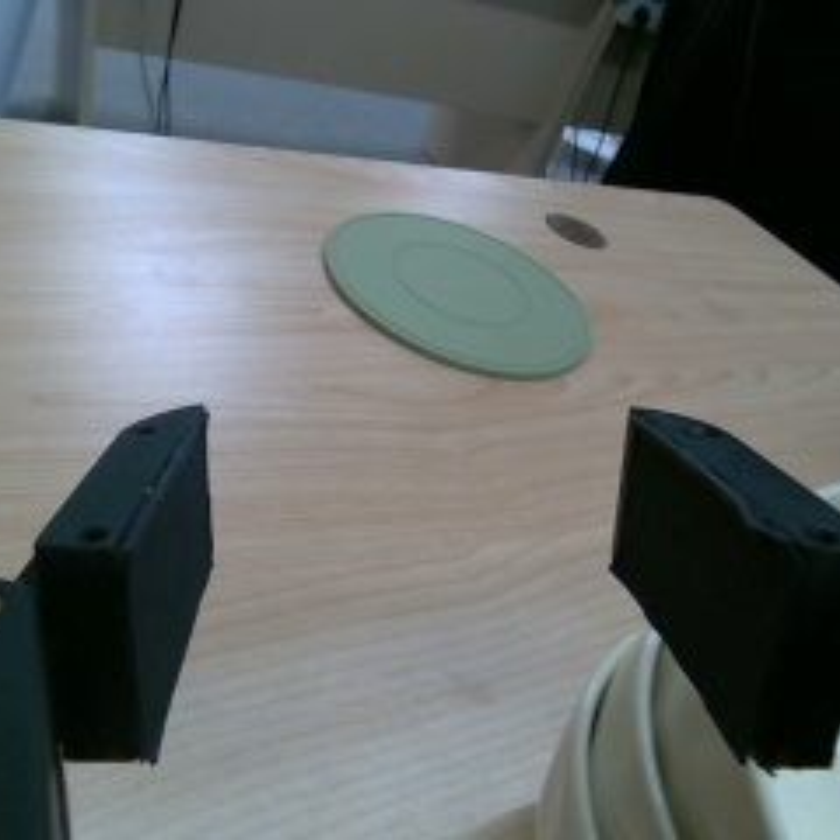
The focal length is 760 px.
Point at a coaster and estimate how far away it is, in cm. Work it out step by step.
Location: (435, 281)
Edges: (327, 243), (590, 348)
Size in the image = sqrt((590 - 327)^2 + (348 - 243)^2) = 283 px
Physical size: about 15.8 cm
Depth = focal length * physical size / size in the image = 760 * 15.8 / 283 = 42.4 cm
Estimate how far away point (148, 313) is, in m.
0.340
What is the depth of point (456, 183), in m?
0.561
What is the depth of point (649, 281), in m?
0.527
